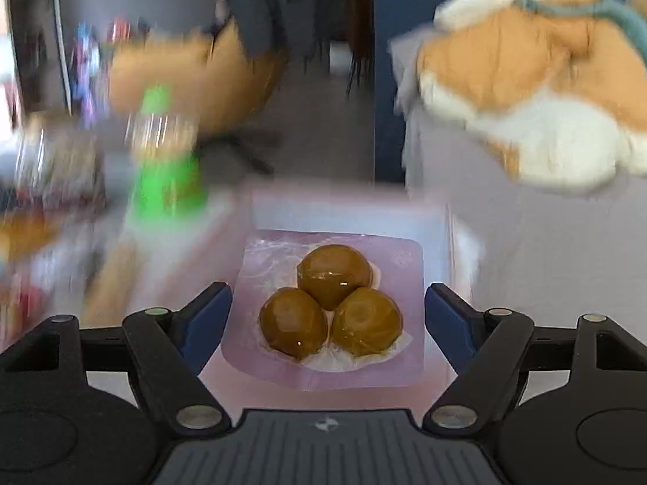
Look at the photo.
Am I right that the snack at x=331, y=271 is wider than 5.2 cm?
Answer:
Nope
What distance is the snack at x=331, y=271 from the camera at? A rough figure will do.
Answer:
Roughly 14 cm
